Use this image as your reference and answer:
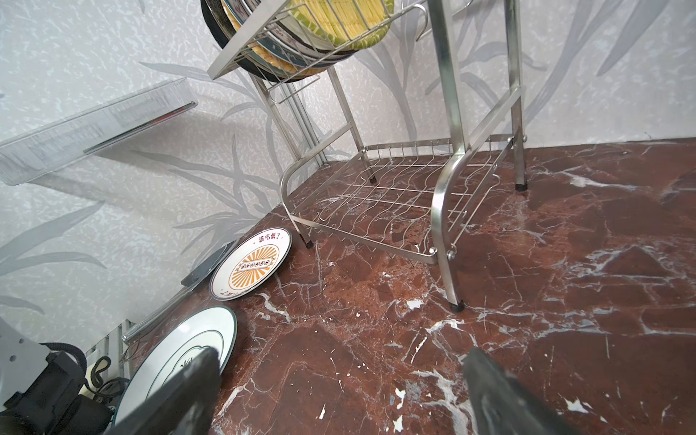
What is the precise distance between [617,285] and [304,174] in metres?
0.825

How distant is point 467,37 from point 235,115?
24.48 inches

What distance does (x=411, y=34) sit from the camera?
0.512 m

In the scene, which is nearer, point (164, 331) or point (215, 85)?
point (164, 331)

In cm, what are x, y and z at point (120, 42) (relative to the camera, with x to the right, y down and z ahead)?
(-49.8, -37.9, 56.0)

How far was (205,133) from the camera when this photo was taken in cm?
69.5

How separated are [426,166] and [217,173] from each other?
587 millimetres

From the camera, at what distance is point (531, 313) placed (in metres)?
0.254

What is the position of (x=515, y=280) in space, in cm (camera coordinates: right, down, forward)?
(20.7, 6.7, 28.7)

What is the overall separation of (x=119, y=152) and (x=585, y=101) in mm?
944

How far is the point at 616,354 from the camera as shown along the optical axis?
0.206 metres

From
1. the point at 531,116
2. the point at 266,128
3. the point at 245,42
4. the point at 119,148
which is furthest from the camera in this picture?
the point at 266,128

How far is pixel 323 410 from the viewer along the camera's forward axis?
269 mm

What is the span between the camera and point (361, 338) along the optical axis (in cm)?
31.4

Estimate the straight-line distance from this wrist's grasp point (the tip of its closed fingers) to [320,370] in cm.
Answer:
24.6

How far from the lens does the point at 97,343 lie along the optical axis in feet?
1.944

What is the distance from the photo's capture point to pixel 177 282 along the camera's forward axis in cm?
69.1

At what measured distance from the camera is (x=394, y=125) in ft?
2.188

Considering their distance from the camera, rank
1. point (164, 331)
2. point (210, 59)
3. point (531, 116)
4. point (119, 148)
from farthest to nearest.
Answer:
1. point (210, 59)
2. point (119, 148)
3. point (164, 331)
4. point (531, 116)

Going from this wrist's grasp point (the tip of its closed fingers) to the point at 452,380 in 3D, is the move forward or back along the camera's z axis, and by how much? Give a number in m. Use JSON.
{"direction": "forward", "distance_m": 0.145}

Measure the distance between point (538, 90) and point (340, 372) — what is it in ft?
1.775

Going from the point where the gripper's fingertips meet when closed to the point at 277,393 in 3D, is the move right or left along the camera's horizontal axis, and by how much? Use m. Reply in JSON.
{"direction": "left", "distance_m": 0.075}

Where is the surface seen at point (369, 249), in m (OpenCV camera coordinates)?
(0.054, 0.050, 0.434)

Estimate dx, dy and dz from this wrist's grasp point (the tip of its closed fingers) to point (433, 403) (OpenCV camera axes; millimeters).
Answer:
(91, 113, 138)

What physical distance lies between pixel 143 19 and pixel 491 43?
76.4 cm

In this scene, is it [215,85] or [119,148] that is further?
[215,85]

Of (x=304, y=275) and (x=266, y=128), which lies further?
(x=266, y=128)
